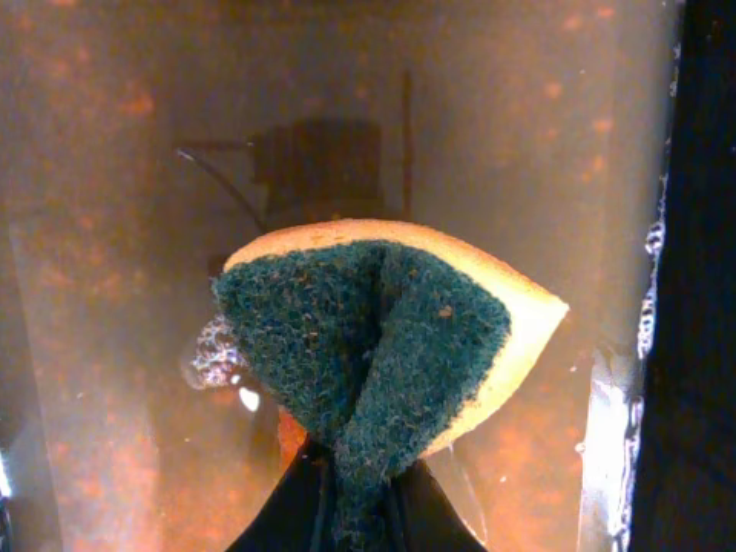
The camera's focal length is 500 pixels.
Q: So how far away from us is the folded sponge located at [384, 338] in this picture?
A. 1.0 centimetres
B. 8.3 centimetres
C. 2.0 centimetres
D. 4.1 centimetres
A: B. 8.3 centimetres
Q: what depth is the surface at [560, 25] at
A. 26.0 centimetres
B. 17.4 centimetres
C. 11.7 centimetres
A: C. 11.7 centimetres
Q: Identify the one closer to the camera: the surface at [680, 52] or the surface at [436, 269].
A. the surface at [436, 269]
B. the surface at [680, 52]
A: A. the surface at [436, 269]
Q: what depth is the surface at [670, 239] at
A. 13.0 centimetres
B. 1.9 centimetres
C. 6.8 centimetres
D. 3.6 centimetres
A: A. 13.0 centimetres
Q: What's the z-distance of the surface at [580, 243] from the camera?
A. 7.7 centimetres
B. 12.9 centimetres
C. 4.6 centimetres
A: B. 12.9 centimetres
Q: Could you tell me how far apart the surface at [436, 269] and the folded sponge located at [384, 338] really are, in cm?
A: 1.4 centimetres
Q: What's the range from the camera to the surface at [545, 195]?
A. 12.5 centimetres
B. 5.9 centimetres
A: A. 12.5 centimetres
